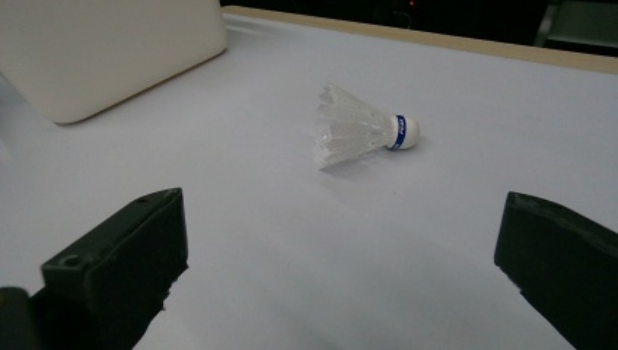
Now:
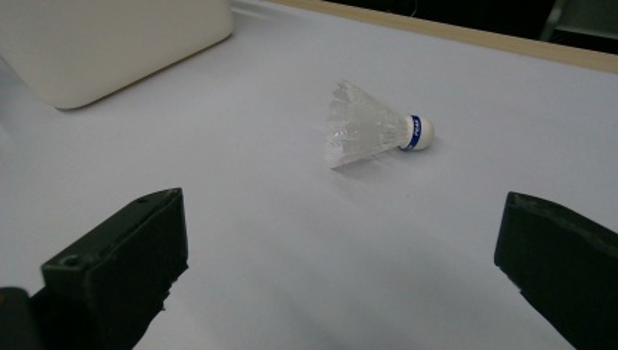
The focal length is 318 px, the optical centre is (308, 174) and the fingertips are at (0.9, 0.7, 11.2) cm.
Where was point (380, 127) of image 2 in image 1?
[365, 127]
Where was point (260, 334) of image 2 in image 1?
[254, 335]
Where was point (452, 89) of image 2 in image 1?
[440, 92]
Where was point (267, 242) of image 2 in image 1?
[260, 244]
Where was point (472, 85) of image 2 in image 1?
[460, 87]
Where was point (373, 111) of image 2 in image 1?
[358, 111]
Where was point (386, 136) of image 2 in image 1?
[372, 136]
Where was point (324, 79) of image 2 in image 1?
[313, 87]
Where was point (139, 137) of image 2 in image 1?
[134, 147]
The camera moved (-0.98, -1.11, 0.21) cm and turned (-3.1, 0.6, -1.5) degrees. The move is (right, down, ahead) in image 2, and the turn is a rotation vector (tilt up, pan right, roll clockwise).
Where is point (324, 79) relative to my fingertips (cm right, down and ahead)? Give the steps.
In image 1: (313, 87)
Lens distortion: small, but the parallax is too slight for a reliable depth
Estimated depth ≈ 32.8 cm
Right of the camera = (x - centre x) × depth / focal length = (324 - 308) × 32.8 / 318 = 1.7 cm
Down from the camera = (y - centre y) × depth / focal length = (79 - 174) × 32.8 / 318 = -9.8 cm
Offset = (right, down, depth) - fingertips = (1.7, -9.8, 32.8) - (0.9, 0.7, 11.2) = (0.8, -10.5, 21.6) cm
Would closing now pinch that exact spot? no
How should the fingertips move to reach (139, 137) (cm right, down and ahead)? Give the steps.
In image 1: (134, 147)
Lens distortion: small
With the camera's turn undone = (134, 147) rotated by (3.1, -0.6, 1.5) degrees = (130, 125)
Disparity in y = 125 - 137 = -12 px
Pixels from centre = 125 - 174 = -49 px
Depth = (focal length × move down - pixels from centre × move ahead) / disparity = (318 × (-1.11) - (-49) × 0.21) / (-12) = (-352.98 - (-10.29)) / (-12) = -342.69 / (-12) = 28.6 cm
Right of the camera = (x - centre x) × depth / focal length = (139 - 308) × 28.6 / 318 = -15.2 cm
Down from the camera = (y - centre y) × depth / focal length = (137 - 174) × 28.6 / 318 = -3.3 cm
Offset = (right, down, depth) - fingertips = (-15.2, -3.3, 28.6) - (0.9, 0.7, 11.2) = (-16.1, -4.0, 17.4) cm
Would closing now pinch that exact spot? no
